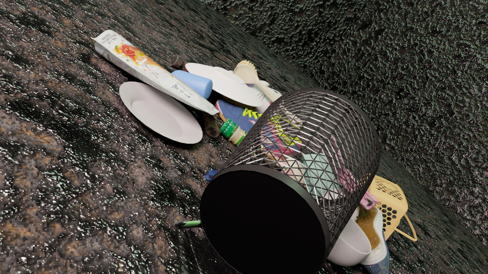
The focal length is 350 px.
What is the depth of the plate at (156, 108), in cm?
65.0
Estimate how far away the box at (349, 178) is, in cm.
83.8
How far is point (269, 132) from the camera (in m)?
0.841
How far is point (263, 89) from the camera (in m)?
1.001
